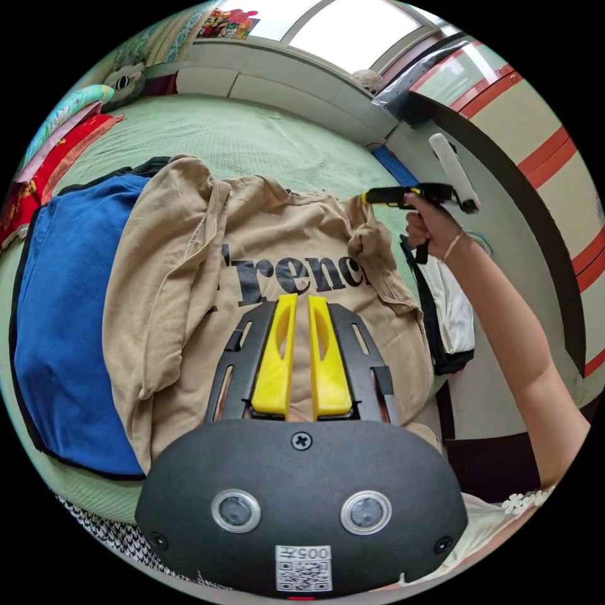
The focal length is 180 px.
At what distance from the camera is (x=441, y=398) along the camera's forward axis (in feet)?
3.71

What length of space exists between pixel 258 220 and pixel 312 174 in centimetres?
30.3

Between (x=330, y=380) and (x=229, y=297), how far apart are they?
171 millimetres

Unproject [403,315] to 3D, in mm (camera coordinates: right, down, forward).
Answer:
(220, 19, 361)

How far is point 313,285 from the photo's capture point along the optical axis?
10.84 inches

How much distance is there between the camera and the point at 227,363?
0.07m

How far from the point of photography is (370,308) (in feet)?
1.06

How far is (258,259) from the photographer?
0.795 ft

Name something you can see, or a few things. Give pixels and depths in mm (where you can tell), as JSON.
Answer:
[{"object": "brown t-shirt", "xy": [182, 296], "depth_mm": 138}, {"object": "blue garment", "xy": [69, 302]}, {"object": "green bed", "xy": [252, 133]}]

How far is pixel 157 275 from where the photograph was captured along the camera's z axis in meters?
0.13

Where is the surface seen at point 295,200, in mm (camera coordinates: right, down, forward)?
(-20, -207, 311)

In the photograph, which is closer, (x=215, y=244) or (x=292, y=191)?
(x=215, y=244)

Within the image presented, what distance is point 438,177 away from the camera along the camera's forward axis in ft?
2.90

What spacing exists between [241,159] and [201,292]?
0.36 meters

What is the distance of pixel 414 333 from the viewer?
35.5cm

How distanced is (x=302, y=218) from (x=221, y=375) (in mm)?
303

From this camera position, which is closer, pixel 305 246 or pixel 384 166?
pixel 305 246

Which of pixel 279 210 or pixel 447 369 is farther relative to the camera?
pixel 447 369
